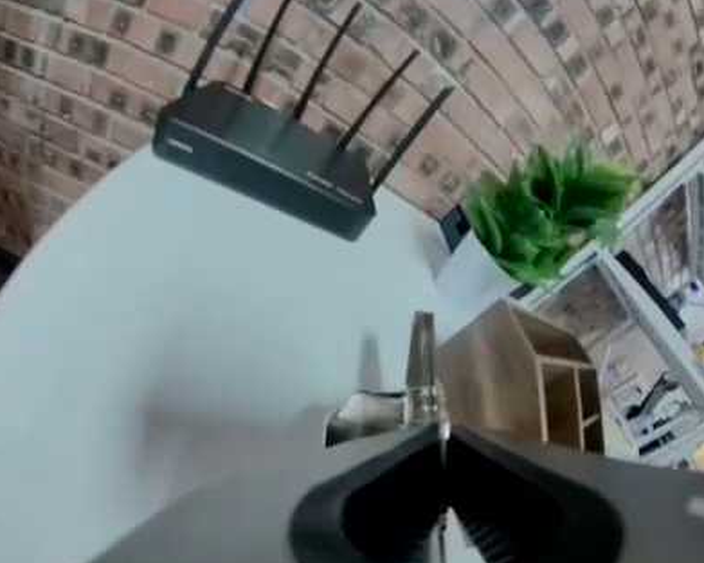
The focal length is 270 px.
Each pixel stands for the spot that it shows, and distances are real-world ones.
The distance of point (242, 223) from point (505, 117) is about 19 in.
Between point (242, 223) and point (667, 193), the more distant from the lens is point (667, 193).
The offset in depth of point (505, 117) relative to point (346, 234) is 4 in.
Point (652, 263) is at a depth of 26 in.
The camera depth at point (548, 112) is 16 in.
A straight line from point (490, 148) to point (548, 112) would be 6 in long.
